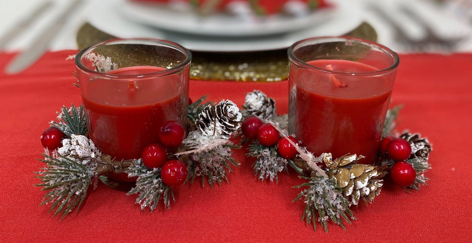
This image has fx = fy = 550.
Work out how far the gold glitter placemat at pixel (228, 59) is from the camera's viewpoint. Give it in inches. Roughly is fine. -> approx. 21 in
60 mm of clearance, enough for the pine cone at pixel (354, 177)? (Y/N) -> Y
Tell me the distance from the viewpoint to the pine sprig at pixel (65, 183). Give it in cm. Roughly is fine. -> approx. 32 cm
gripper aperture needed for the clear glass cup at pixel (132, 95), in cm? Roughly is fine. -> approx. 7 cm
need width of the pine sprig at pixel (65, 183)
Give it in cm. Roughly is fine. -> approx. 4 cm
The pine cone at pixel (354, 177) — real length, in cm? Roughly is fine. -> approx. 4 cm
